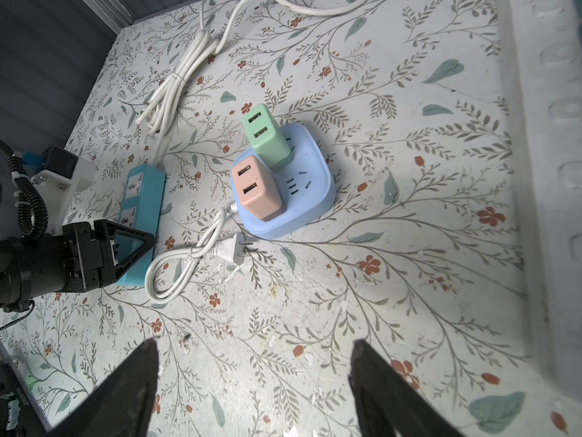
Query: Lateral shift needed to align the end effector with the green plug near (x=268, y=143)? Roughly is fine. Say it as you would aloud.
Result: right fourteen millimetres
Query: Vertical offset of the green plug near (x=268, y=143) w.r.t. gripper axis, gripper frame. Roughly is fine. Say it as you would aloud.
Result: up forty-three millimetres
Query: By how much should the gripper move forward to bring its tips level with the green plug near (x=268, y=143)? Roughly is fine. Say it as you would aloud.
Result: one hundred fifty-one millimetres
